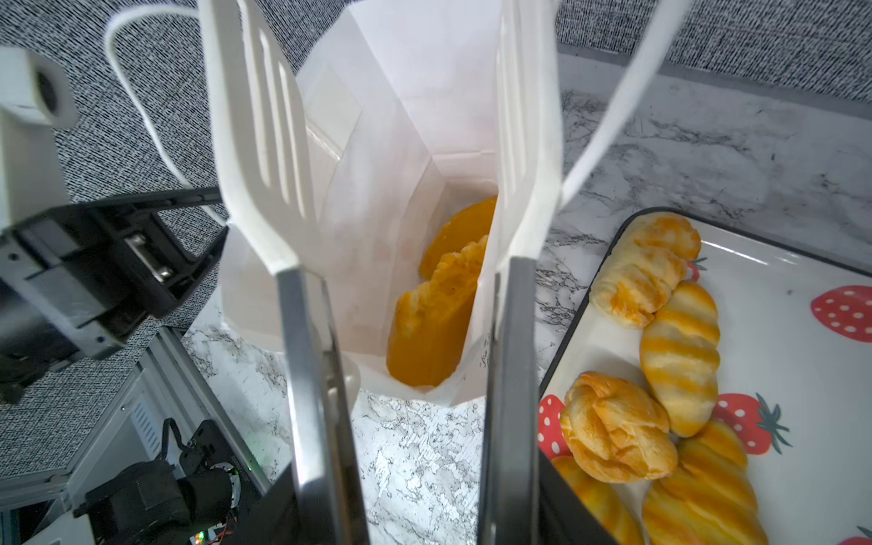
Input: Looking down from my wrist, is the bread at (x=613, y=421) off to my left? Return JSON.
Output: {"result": false}
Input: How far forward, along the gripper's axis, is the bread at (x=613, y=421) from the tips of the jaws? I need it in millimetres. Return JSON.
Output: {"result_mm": 117}
